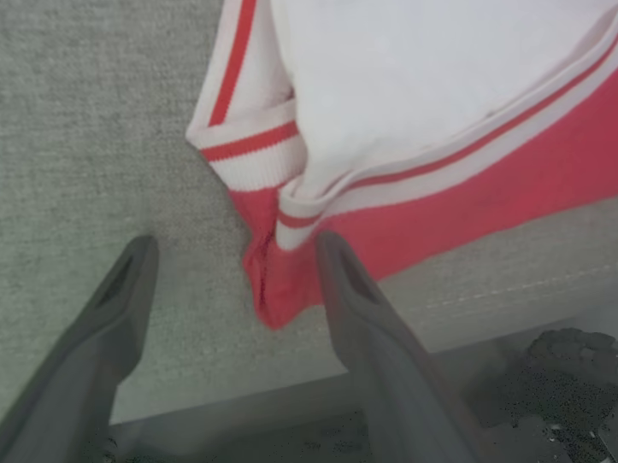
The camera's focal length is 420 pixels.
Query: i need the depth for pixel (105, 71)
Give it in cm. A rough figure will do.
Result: Its depth is about 9 cm.
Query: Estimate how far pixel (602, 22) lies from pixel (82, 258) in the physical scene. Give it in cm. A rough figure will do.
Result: Best guess: 16 cm.
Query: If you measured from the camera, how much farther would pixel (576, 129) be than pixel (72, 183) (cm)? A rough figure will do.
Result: Something like 5 cm.
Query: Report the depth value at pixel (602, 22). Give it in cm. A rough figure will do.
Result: The depth is 13 cm.
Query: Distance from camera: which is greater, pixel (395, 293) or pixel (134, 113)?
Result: My answer is pixel (395, 293).
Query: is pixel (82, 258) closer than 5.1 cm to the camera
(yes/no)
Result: no
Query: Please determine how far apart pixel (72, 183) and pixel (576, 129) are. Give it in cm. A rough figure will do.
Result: approx 15 cm
